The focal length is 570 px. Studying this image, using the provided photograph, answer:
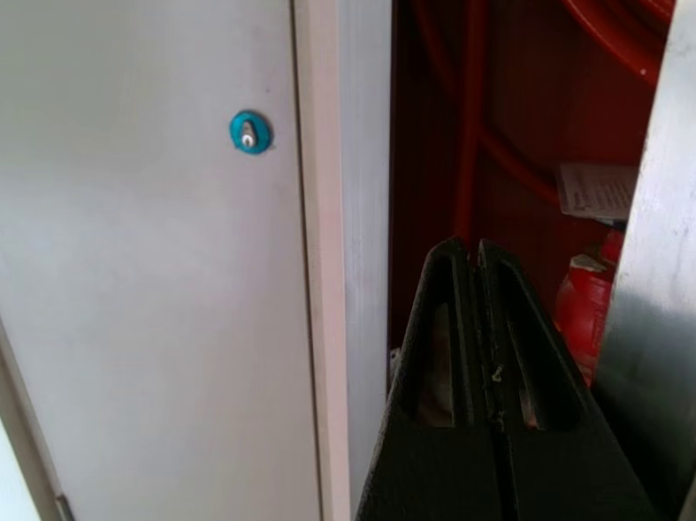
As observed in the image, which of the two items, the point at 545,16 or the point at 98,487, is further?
the point at 98,487

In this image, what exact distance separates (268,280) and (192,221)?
11.4 cm

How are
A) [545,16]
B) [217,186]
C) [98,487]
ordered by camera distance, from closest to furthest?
[545,16], [217,186], [98,487]

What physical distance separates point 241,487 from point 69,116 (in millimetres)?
593

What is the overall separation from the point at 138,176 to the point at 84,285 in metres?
0.196

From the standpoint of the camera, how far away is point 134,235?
75.1 centimetres

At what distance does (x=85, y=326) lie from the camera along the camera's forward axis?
33.23 inches

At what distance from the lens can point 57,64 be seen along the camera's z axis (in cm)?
66.7

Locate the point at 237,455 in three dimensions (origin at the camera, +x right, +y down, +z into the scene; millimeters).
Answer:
(-166, 297, 897)

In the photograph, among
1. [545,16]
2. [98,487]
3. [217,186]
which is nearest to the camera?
[545,16]

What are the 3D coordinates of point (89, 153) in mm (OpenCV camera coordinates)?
(-296, -125, 711)

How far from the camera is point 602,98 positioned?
49.2cm

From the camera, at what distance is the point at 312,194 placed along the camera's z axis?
650mm

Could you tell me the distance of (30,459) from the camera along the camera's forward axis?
1.009 m

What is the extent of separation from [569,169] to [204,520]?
840mm

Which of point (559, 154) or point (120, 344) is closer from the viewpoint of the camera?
point (559, 154)

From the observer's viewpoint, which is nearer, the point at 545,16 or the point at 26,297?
the point at 545,16

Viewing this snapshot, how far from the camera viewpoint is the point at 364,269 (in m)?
0.454

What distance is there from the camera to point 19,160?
73.8 centimetres

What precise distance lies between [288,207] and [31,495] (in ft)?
2.463

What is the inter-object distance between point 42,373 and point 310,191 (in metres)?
0.542

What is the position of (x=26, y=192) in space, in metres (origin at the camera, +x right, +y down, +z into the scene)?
(-0.390, -0.084, 0.758)

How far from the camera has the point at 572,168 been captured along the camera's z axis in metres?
0.497
